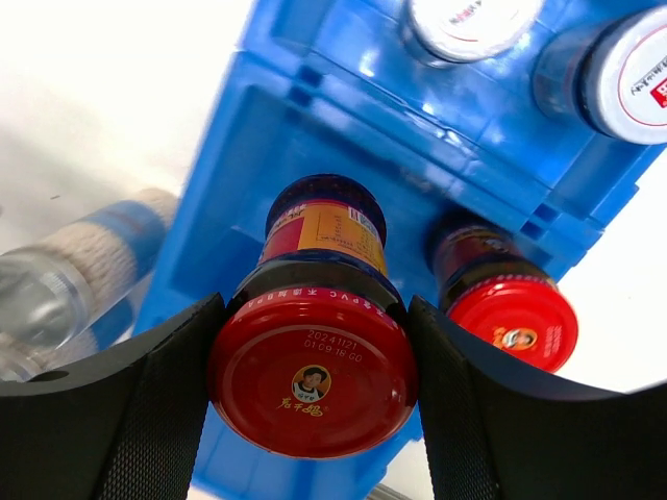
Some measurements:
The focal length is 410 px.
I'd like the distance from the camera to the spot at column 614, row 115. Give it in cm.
19.6 cm.
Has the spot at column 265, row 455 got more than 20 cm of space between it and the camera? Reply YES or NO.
YES.
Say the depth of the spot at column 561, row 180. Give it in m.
0.299 m.
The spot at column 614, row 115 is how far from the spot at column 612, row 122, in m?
0.003 m.
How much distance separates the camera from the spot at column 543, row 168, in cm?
29.9 cm.
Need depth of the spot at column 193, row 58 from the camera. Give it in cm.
29.9 cm.
